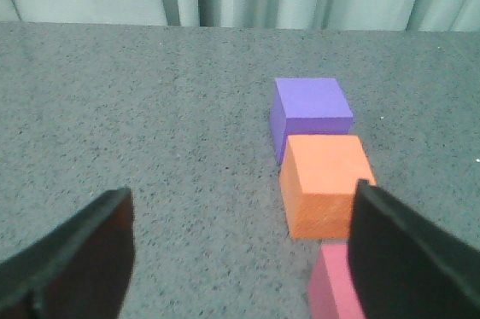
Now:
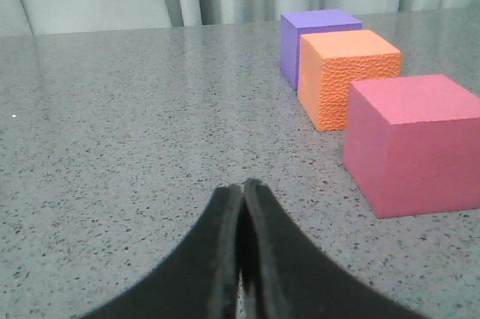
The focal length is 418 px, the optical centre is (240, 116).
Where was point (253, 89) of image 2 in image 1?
[237, 157]
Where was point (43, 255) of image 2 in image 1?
out of view
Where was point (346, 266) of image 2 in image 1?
out of view
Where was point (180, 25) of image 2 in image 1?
[176, 23]
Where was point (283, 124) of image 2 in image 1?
[260, 222]
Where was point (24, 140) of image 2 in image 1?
[10, 217]
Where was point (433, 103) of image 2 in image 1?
hidden
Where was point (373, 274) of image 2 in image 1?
out of view
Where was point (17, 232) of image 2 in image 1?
out of view
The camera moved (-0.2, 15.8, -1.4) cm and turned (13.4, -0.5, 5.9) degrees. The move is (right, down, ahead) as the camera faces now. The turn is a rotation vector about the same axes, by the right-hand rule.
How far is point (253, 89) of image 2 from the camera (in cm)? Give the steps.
Same point in image 1: (237, 157)
Lens distortion: small
Without the rotation = (237, 157) rotated by (-13.4, 0.5, -5.9) degrees = (250, 260)
Parallax in y = 260 - 89 = 171 px
Pixels from centre = 260 - 116 = 144 px
Depth = (focal length * move down - pixels from centre * move ahead) / parallax = (418 * 15.8 - 144 * (-1.4)) / 171 = (6604.4 - (-201.6)) / 171 = 6806 / 171 = 39.8 cm
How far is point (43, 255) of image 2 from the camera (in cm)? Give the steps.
Same point in image 1: out of view, so can't triangulate
Depth by eye: about 21.5 cm
